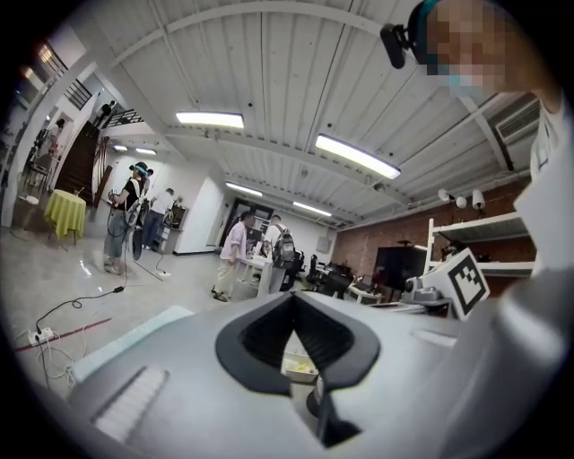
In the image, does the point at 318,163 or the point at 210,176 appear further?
the point at 210,176

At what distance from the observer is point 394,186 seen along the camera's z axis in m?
2.272

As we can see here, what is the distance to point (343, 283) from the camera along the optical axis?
236.0 centimetres

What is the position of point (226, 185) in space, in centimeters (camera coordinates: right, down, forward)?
(-228.3, -157.3, 456.8)

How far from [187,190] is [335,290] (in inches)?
174.36

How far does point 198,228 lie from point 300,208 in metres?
3.259

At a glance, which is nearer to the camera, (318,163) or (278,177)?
(318,163)

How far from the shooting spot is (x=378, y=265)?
2.353m

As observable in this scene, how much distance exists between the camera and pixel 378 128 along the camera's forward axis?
1327mm

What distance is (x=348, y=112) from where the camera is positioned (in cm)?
128.5

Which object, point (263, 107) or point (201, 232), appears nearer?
point (263, 107)

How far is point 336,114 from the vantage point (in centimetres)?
137.1

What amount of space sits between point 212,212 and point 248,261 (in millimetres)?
2909

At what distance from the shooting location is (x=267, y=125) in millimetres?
1863

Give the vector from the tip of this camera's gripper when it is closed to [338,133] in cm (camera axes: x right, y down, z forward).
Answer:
(70.8, -142.5, 154.2)

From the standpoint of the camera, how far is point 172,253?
2888mm

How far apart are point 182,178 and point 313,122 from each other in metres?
3.800

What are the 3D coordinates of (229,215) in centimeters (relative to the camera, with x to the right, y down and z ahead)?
(-222.9, -46.4, 479.1)

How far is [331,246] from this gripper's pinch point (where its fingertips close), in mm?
4827

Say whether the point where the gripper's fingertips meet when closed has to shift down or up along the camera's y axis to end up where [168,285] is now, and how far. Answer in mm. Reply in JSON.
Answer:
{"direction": "down", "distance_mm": 843}

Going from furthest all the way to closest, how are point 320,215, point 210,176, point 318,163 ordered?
point 320,215 → point 210,176 → point 318,163

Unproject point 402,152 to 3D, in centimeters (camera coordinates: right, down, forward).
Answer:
(165.9, -110.4, 148.0)

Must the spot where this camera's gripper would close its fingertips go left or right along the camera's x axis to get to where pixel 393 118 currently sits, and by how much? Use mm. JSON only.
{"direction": "right", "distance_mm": 1232}

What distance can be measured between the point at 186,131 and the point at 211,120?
1479 millimetres

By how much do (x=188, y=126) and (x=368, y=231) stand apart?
5.347 meters

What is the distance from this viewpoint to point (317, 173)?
2.826 metres

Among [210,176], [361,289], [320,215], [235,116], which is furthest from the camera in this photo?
[320,215]
